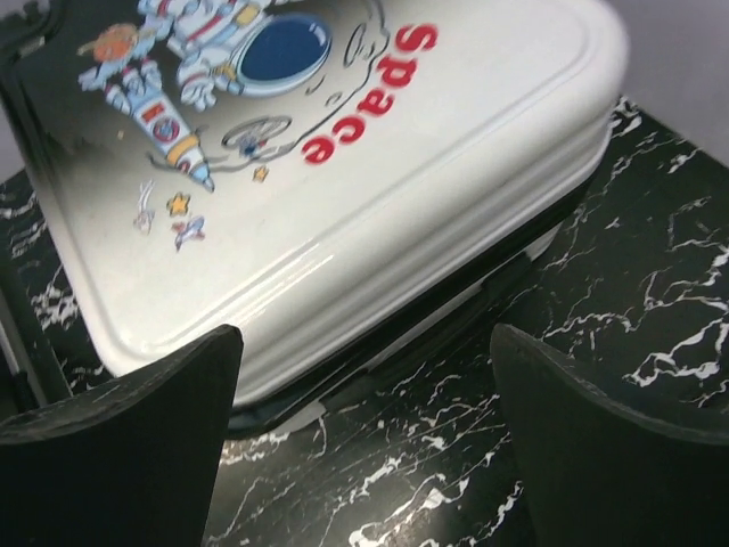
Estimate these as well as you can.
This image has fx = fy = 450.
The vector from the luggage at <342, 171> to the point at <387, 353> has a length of 0.165 m.
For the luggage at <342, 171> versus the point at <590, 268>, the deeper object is the point at <590, 268>.
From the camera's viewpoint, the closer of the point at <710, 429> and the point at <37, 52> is the point at <710, 429>.
